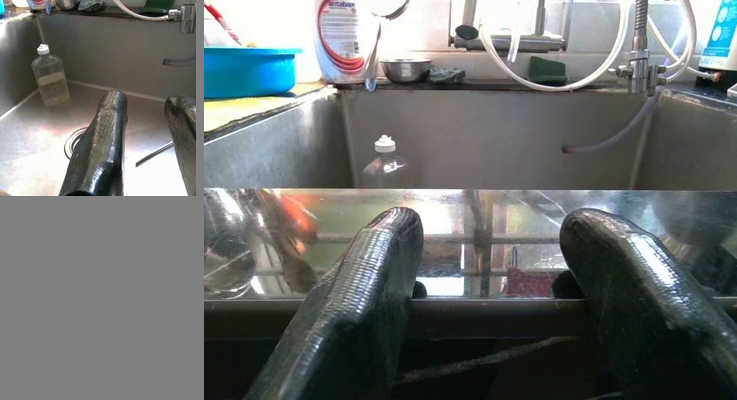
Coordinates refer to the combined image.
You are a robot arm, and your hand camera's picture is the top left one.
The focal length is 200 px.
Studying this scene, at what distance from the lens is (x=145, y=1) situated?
0.437 meters

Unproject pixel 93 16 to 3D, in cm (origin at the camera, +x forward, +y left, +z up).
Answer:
(46.7, 1.0, 19.7)

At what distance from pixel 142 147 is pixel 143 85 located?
0.564ft

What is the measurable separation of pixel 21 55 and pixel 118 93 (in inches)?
20.22

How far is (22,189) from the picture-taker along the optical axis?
37.6 centimetres

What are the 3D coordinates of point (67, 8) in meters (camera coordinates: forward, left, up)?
(0.498, 0.076, 0.228)

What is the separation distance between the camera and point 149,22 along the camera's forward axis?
0.407 m

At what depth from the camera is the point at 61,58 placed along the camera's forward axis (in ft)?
1.957

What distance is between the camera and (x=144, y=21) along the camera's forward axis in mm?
410

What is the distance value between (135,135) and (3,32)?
0.398 metres

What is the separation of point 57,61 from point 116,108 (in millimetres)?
461

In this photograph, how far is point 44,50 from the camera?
0.483 meters

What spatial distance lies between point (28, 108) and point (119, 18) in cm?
34.3

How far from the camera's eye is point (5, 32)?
49.2 cm

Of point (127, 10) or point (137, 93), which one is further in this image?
point (137, 93)

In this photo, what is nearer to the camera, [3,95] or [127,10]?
[127,10]

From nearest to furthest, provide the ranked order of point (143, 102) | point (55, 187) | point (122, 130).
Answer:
point (122, 130) → point (55, 187) → point (143, 102)

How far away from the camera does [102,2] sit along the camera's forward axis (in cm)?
47.2

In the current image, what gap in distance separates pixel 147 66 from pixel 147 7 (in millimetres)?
136

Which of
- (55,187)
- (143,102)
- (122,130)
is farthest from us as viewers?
(143,102)

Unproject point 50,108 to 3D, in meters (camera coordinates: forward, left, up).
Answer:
(0.551, 0.130, -0.028)

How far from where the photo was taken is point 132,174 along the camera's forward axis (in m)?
0.365

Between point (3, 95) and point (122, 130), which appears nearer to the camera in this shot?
point (122, 130)
